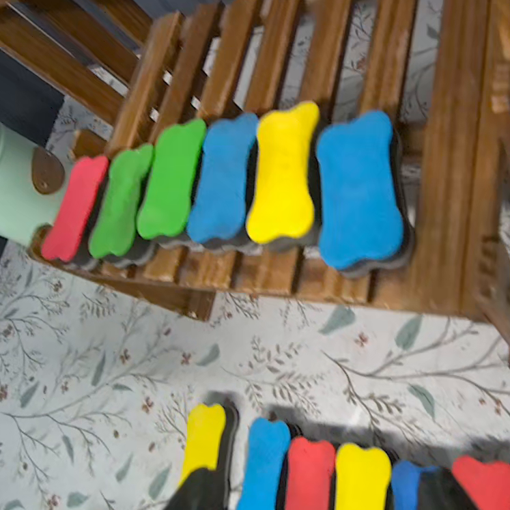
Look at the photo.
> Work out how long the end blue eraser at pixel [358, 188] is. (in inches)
2.8 inches
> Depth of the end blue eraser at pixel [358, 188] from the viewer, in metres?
0.208 metres
